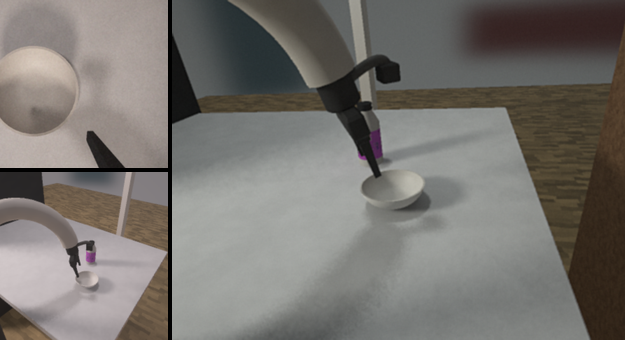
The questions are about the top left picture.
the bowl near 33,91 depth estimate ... 18.2 centimeters
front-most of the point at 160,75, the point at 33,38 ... The point at 33,38
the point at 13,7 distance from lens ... 18.2 centimeters
